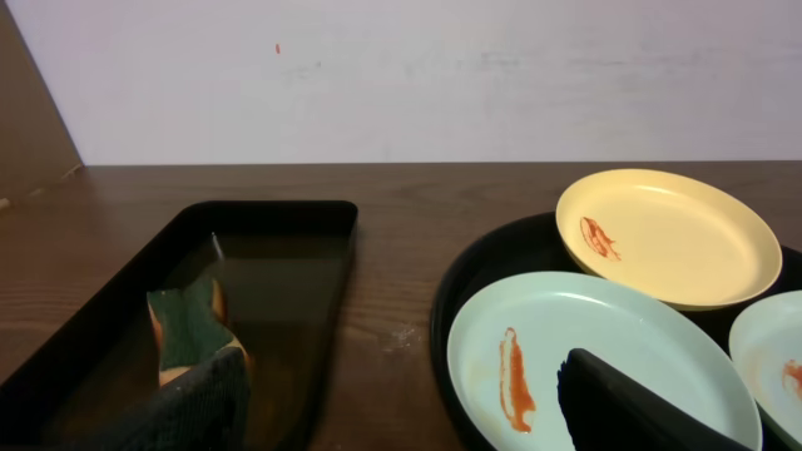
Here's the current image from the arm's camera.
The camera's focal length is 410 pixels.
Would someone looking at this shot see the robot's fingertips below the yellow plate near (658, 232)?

yes

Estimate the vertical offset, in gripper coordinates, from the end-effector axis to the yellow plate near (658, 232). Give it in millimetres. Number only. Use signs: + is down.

106

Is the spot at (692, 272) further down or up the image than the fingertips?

up

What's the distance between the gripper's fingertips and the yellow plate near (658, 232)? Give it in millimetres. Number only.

388

